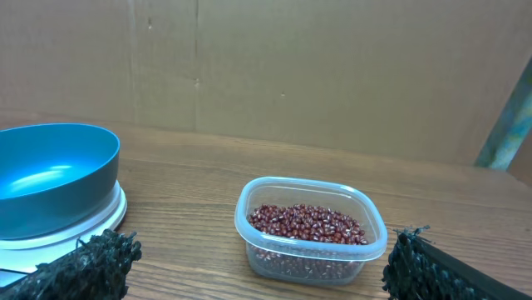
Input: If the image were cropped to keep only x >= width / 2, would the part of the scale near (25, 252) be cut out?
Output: Yes.
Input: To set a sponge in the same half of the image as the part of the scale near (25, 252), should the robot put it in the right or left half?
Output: Left.
